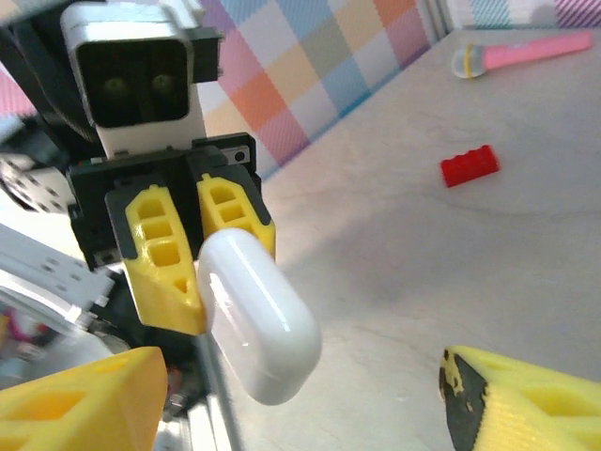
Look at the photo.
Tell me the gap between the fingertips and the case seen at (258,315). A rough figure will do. 2 centimeters
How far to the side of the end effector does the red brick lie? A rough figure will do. 21 centimeters right
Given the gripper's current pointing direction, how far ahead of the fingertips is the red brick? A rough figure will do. 37 centimeters
